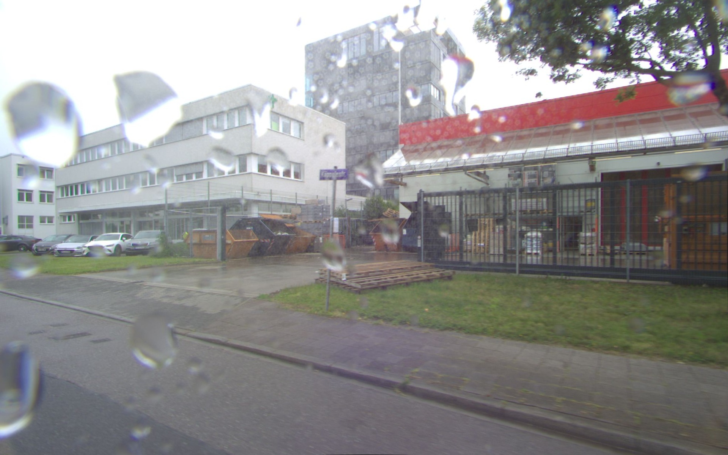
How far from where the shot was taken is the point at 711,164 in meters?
18.8

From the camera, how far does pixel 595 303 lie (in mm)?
7028

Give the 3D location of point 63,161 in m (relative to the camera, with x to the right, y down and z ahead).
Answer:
(-38.60, -8.99, 47.68)

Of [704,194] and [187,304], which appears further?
[704,194]

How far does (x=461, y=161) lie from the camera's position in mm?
20816

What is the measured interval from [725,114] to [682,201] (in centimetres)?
304

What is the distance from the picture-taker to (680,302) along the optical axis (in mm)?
6975

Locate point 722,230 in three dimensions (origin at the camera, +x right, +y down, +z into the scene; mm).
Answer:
(8438, -89, 8782)

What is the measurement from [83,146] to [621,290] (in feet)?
177

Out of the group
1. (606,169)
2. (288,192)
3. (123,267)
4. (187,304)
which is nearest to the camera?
(187,304)

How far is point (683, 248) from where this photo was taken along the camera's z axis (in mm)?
8573

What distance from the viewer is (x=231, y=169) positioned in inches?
1352

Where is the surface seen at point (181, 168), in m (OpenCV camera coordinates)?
(-16.77, -5.79, 34.05)

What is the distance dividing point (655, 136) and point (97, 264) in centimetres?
2815

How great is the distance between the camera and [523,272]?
34.0 ft

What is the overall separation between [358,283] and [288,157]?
2468cm

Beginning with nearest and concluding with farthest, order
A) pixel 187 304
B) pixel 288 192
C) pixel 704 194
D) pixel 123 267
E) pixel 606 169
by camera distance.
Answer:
pixel 187 304 < pixel 704 194 < pixel 123 267 < pixel 606 169 < pixel 288 192

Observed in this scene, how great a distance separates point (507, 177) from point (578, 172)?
395cm

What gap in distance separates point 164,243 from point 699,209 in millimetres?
21571

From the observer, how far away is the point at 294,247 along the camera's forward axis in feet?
75.2

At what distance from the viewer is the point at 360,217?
35911 mm

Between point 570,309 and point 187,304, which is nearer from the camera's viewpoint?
point 570,309
